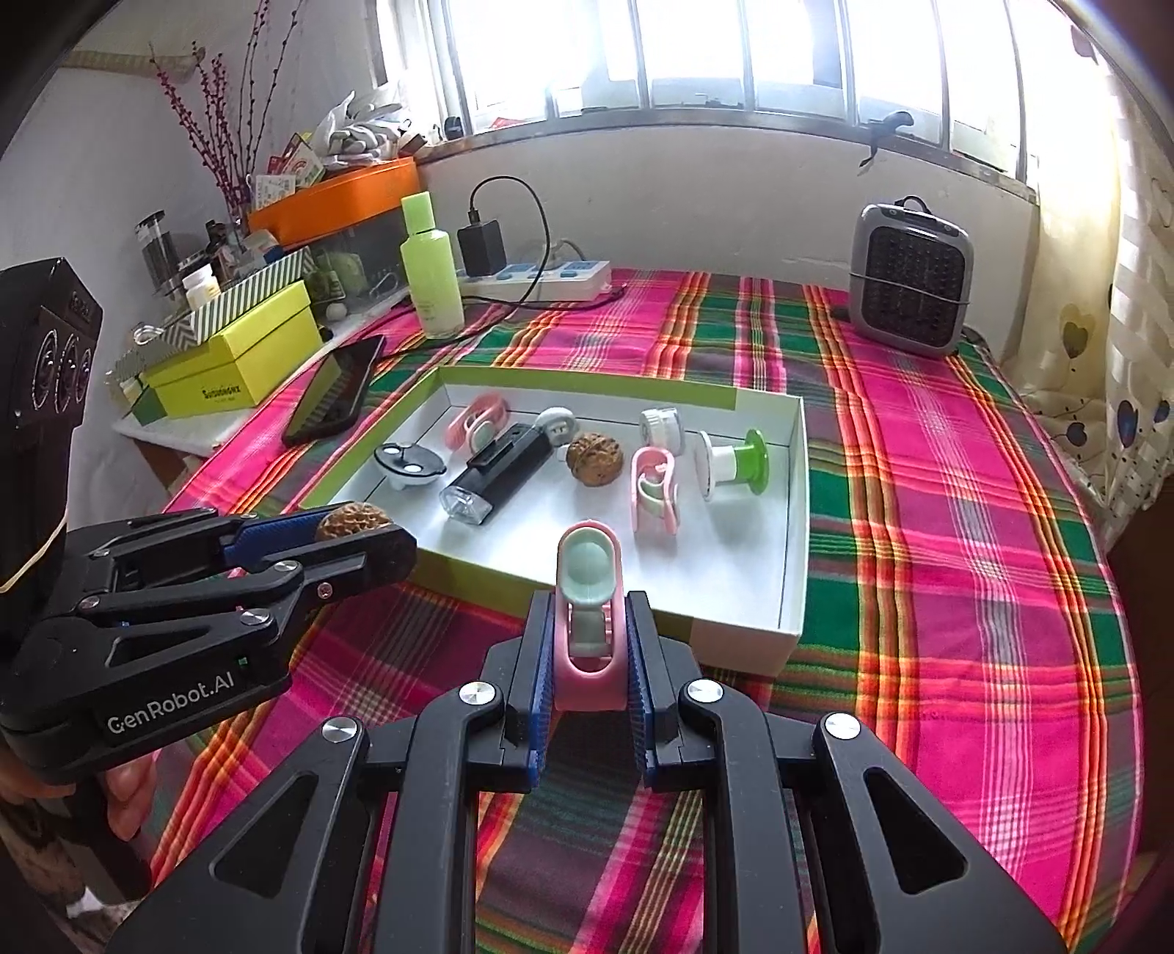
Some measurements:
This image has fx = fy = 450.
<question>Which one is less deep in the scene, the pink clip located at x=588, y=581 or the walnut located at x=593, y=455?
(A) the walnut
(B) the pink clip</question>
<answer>(B)</answer>
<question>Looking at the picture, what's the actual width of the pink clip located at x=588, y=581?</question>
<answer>18 millimetres</answer>
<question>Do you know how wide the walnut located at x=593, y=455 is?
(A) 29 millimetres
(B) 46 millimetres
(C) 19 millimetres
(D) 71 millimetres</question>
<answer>(A)</answer>
